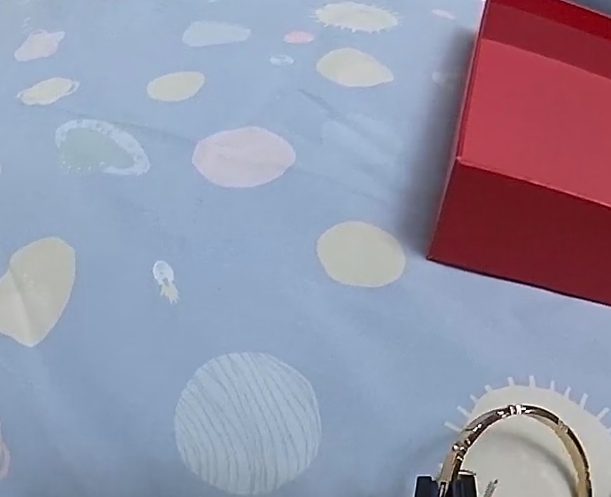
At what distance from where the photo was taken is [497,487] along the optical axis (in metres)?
0.14

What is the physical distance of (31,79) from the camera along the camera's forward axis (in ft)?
1.02

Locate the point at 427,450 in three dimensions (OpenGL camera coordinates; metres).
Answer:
(0.036, -0.060, -0.153)

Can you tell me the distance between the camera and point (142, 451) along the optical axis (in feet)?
0.50

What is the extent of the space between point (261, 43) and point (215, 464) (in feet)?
0.88

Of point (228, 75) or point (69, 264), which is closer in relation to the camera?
point (69, 264)

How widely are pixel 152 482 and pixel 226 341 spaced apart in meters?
0.05

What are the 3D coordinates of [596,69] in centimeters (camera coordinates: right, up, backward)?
(19.9, 13.9, -34.3)

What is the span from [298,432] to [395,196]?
115mm

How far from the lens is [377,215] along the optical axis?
0.734 feet

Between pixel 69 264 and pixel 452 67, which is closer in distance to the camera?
pixel 69 264

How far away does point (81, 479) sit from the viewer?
5.66 inches

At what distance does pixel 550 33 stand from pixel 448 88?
10.8 centimetres

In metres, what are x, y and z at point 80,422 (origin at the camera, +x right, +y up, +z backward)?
(-0.074, -0.050, -0.157)

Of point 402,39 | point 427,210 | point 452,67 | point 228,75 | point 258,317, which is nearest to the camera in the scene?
point 258,317

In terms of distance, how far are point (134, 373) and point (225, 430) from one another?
1.48 inches

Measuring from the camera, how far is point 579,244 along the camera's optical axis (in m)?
0.18

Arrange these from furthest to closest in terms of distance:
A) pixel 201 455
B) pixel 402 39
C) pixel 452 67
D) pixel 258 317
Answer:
pixel 402 39 → pixel 452 67 → pixel 258 317 → pixel 201 455

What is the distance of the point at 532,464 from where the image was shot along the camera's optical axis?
148 mm

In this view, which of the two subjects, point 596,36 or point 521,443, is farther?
point 596,36

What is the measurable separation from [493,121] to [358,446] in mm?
200

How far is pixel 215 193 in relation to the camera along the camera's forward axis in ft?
0.76

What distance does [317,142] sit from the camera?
0.26m
